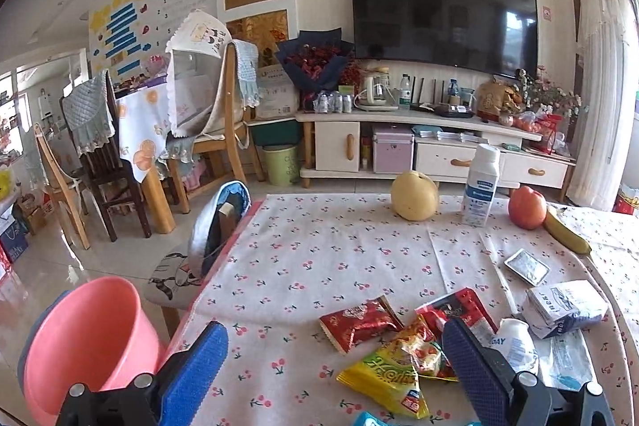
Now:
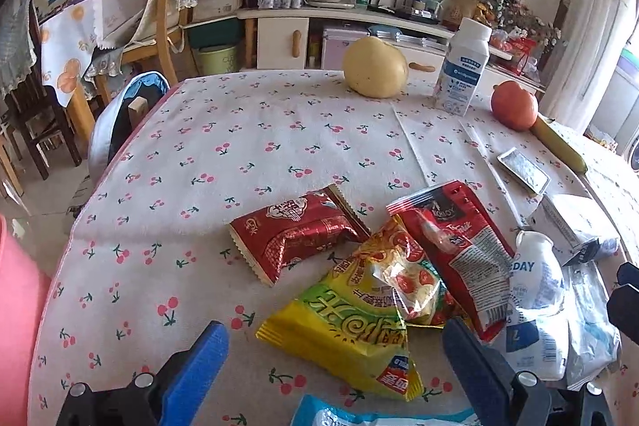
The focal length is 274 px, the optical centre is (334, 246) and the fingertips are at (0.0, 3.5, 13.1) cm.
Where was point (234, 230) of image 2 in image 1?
[322, 322]
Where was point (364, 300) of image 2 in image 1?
[396, 362]
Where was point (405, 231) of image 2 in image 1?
[425, 324]
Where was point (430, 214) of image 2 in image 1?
[443, 313]
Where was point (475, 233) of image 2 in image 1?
[473, 323]
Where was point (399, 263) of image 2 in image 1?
[418, 343]
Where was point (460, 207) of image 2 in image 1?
[465, 306]
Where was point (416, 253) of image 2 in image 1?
[429, 337]
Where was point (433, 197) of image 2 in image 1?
[448, 301]
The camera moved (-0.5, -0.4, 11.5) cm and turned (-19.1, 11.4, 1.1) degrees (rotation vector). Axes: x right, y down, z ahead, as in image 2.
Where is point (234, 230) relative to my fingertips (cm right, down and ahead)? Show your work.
In image 1: (322, 322)
Lens distortion: too large to triangulate
Estimated depth ≈ 15.8 cm
Right of the camera ≈ -6.1 cm
Down from the camera ≈ -1.0 cm
Offset = (right, down, depth) − fingertips = (-6.1, -1.0, 15.8) − (0.0, 3.5, 13.1) = (-6.1, -4.5, 2.7) cm
Between the fingers? no
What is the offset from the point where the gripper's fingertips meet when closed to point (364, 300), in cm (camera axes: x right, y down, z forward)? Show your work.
In image 1: (396, 362)
Lens distortion: too large to triangulate
Estimated depth ≈ 12.4 cm
Right of the camera = (x − centre x) × depth ÷ focal length = (364 − 334) × 12.4 ÷ 274 = 1.4 cm
Down from the camera = (y − centre y) × depth ÷ focal length = (300 − 246) × 12.4 ÷ 274 = 2.4 cm
Offset = (right, down, depth) − fingertips = (1.4, 2.4, 12.4) − (0.0, 3.5, 13.1) = (1.4, -1.1, -0.7) cm
Between the fingers? maybe
